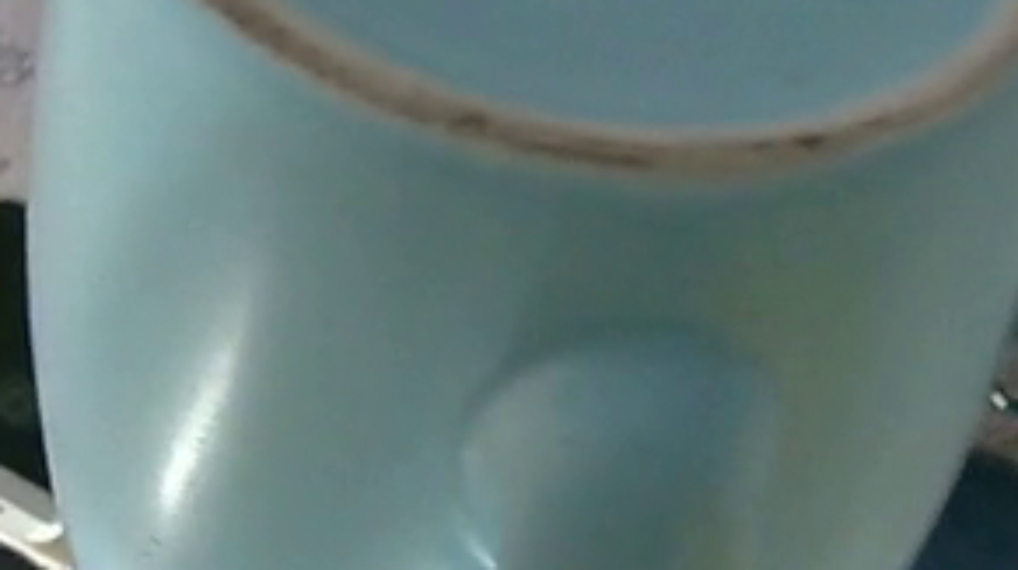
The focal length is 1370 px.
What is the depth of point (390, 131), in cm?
6.6
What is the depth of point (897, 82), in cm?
6.8
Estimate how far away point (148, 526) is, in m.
0.09
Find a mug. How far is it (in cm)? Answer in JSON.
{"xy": [397, 312], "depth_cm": 7.1}
